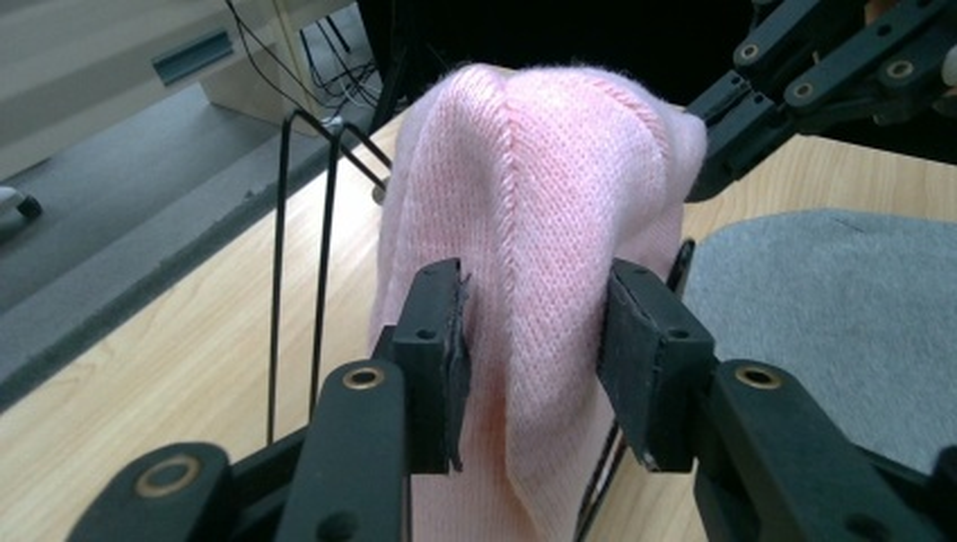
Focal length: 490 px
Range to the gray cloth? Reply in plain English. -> The distance from the camera to the gray cloth is 12.5 inches.
